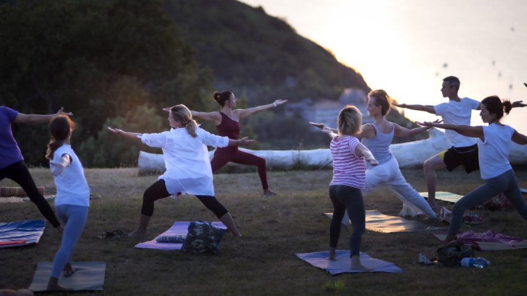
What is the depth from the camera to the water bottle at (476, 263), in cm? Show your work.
Edges: (460, 262), (489, 263)
Actual size across the view ≈ 36.5 cm
Size in the image = √((489 - 460)² + (263 - 262)²) = 29 px
Focal length ≈ 710 px
Depth = focal length × actual size / size in the image = 710 × 36.5 / 29 = 893.6 cm
